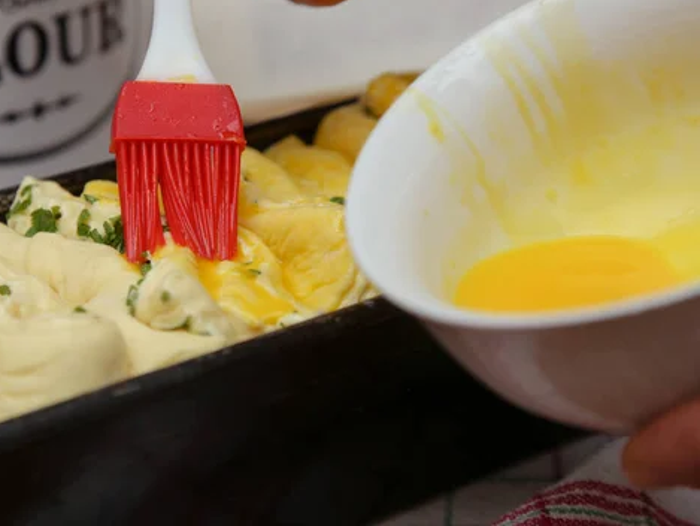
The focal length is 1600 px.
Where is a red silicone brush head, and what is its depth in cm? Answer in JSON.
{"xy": [179, 166], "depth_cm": 46.6}
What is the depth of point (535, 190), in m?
0.405
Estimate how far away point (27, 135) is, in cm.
57.0
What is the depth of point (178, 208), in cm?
46.7
